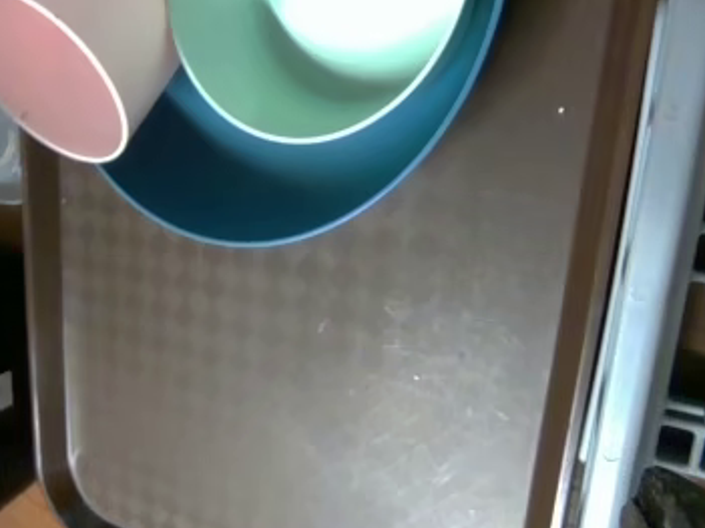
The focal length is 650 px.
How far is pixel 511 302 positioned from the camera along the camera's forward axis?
0.863 ft

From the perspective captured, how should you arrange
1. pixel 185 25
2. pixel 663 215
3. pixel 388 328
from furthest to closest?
1. pixel 388 328
2. pixel 185 25
3. pixel 663 215

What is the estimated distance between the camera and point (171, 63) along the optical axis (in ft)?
0.848

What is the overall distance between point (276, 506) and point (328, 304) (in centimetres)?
11.5

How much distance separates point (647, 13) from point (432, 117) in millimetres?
80

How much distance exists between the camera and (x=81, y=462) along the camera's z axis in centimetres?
38.9

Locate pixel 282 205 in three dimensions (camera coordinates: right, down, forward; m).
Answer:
(-0.030, -0.024, 0.271)

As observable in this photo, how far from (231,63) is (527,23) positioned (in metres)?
0.113

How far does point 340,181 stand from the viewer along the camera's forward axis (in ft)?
0.871

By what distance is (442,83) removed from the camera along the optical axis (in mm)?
220

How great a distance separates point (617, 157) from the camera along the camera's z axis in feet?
0.779

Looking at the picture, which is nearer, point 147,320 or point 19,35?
point 19,35

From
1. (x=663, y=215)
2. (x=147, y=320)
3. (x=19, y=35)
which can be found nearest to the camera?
(x=663, y=215)

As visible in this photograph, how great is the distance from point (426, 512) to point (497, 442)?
0.164 feet

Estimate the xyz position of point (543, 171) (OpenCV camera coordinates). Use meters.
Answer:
(0.070, -0.034, 0.251)

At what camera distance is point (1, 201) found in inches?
14.93

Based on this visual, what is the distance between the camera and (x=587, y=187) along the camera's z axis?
24.5 cm

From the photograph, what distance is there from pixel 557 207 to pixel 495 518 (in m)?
0.133

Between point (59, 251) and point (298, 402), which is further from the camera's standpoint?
point (59, 251)

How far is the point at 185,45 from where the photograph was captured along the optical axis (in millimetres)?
250

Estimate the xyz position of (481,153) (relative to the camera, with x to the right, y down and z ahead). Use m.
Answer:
(0.049, -0.043, 0.260)

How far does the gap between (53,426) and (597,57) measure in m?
0.352

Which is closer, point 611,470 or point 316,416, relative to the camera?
point 611,470
